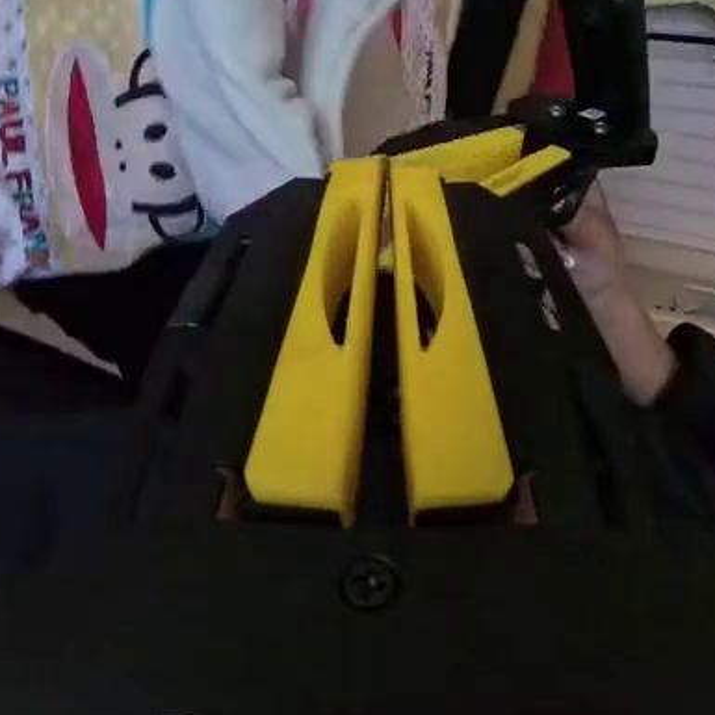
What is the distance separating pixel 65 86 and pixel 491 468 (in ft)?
1.37

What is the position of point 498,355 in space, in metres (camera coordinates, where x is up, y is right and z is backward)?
(0.000, 0.022, -0.081)

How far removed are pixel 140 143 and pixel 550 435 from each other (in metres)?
0.43

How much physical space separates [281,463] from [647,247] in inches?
97.76

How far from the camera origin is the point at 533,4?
658mm

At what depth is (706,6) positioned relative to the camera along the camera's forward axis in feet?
4.71

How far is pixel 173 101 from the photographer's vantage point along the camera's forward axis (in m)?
0.39

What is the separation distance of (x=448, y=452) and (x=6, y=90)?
0.40m

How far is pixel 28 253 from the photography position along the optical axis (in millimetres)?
368

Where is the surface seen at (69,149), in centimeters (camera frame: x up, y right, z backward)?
(14.7, -23.3, -35.7)

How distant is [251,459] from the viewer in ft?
0.24

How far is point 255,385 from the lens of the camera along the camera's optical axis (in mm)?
80

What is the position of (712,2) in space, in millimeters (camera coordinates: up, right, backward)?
(1247, 1389, -1370)

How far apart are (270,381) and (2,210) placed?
0.38 metres

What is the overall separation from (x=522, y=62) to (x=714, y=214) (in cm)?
176.1

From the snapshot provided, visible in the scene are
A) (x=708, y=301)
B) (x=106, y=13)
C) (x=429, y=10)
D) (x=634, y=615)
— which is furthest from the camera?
(x=708, y=301)

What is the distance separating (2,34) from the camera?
0.28m

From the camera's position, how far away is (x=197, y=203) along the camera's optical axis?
0.46m

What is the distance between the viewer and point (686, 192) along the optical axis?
1.92 metres

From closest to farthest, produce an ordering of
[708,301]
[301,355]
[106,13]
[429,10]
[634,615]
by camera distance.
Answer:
[634,615] < [301,355] < [106,13] < [429,10] < [708,301]

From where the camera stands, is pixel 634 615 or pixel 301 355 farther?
pixel 301 355

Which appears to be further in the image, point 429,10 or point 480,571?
point 429,10

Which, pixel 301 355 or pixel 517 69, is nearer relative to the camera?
pixel 301 355
